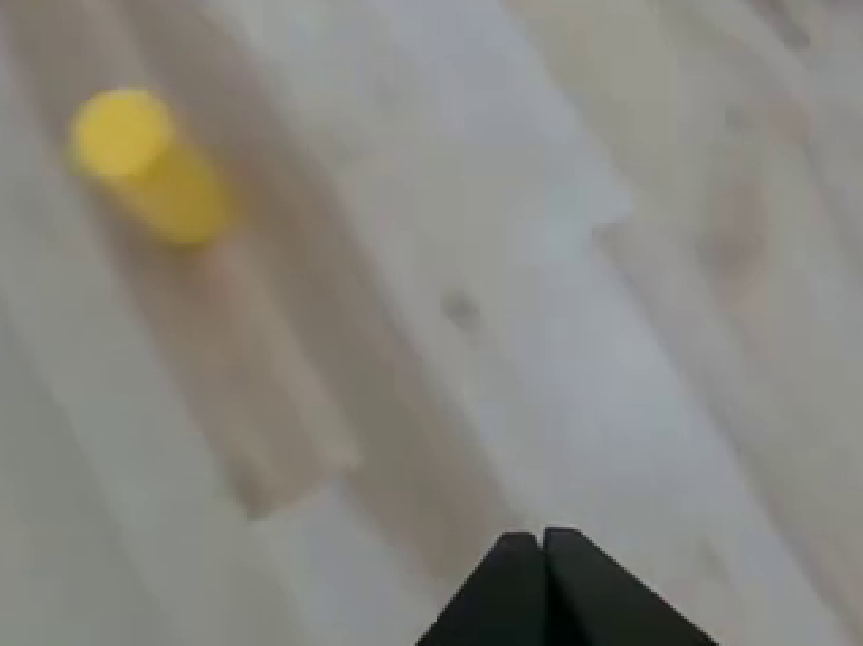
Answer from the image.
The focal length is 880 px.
<question>How long do you think the yellow block at (131, 153) is in centimetres? Round it.</question>
<answer>7 centimeters</answer>
<question>Does the yellow block at (131, 153) surpass 5 centimeters in width? Return a boolean.</question>
<answer>false</answer>
<question>What is the depth value of the yellow block at (131, 153) in centimetres? Round it.</question>
<answer>27 centimeters</answer>
